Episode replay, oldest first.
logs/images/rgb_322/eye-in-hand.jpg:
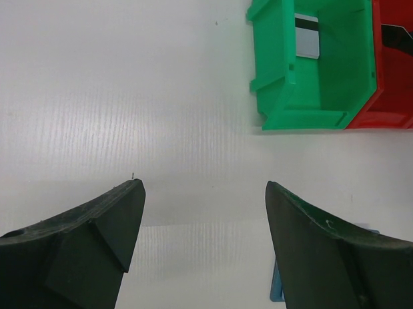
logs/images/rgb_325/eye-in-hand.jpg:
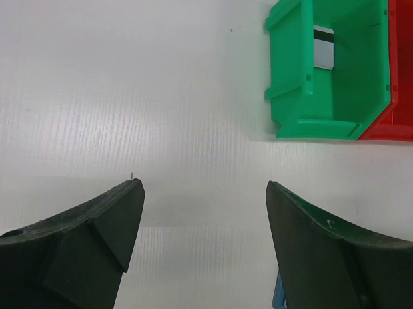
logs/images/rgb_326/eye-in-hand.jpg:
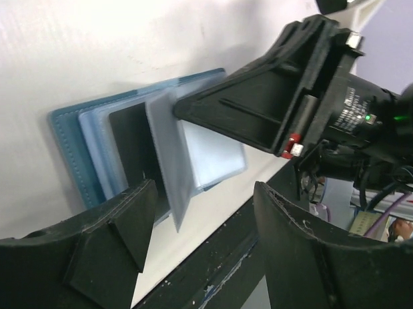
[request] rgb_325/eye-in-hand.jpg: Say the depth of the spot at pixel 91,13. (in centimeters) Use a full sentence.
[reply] The z-distance from the camera to the spot at pixel 91,13 is 26.8cm.
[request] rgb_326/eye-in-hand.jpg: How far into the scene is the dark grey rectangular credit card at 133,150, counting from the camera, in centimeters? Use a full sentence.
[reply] The depth at the dark grey rectangular credit card at 133,150 is 17.9cm.
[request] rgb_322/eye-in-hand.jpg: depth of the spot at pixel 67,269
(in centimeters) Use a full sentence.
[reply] The spot at pixel 67,269 has a depth from the camera of 7.3cm.
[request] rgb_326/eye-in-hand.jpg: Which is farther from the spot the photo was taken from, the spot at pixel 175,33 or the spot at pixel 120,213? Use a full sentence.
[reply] For the spot at pixel 175,33 versus the spot at pixel 120,213, the deeper object is the spot at pixel 175,33.
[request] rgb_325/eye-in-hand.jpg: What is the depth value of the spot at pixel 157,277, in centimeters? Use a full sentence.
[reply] The image puts the spot at pixel 157,277 at a depth of 27.8cm.
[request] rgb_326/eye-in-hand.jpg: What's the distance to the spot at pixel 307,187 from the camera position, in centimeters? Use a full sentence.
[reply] The z-distance from the camera to the spot at pixel 307,187 is 44.3cm.
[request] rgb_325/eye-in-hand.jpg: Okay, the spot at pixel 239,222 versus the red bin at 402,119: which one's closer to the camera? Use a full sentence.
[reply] From the camera's viewpoint, the closer of the spot at pixel 239,222 and the red bin at 402,119 is the spot at pixel 239,222.
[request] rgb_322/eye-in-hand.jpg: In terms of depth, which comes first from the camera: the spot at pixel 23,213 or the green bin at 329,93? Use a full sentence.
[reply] Depth-wise, of the spot at pixel 23,213 and the green bin at 329,93, the nearer is the spot at pixel 23,213.
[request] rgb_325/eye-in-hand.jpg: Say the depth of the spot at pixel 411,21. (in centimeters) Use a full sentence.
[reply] From the lens, the spot at pixel 411,21 is about 35.3cm away.
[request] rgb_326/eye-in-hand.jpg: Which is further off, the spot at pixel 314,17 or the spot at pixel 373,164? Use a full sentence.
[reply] Between the spot at pixel 314,17 and the spot at pixel 373,164, the more distant from the lens is the spot at pixel 373,164.
